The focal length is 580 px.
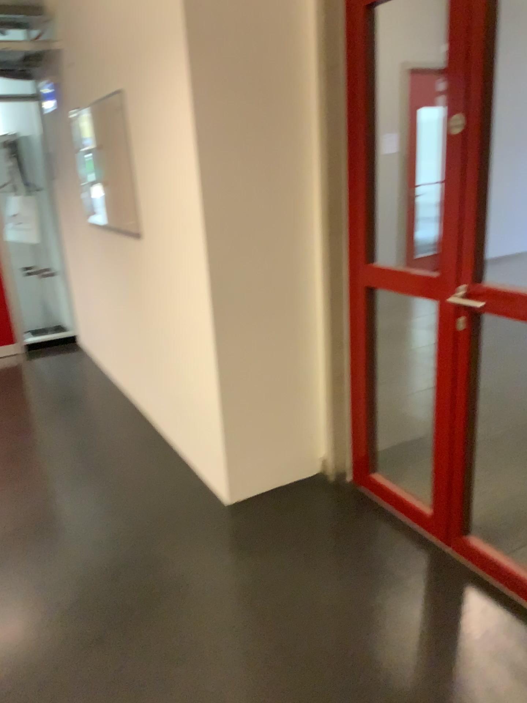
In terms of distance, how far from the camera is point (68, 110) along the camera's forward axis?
3.65 m

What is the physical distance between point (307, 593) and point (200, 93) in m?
1.94

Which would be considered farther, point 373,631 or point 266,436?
point 266,436

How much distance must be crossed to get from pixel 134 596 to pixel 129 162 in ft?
6.38

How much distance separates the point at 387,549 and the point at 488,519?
0.49m

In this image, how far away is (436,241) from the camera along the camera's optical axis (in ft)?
6.47

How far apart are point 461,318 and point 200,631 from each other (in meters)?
1.41

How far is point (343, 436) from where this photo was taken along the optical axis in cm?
274

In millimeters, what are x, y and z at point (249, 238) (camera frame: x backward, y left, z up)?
(-2479, 54, 448)

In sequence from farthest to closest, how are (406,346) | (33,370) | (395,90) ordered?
(33,370)
(406,346)
(395,90)

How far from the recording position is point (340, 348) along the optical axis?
2611mm

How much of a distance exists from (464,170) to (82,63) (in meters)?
2.34

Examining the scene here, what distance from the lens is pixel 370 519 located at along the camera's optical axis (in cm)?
260

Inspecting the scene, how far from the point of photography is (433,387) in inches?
83.3

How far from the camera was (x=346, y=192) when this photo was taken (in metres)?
2.36

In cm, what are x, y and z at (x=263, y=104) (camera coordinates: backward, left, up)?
(-237, 0, 98)

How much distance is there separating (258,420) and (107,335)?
1556mm

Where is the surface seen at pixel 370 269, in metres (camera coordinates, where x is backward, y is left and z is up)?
(-2.34, -0.44, 0.30)

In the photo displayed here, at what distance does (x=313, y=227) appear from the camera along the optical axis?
2.58m

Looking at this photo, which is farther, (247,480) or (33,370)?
(33,370)

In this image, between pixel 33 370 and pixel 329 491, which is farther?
pixel 33 370

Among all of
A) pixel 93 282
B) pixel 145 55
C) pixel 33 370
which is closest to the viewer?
pixel 145 55

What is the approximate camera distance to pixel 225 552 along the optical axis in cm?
244
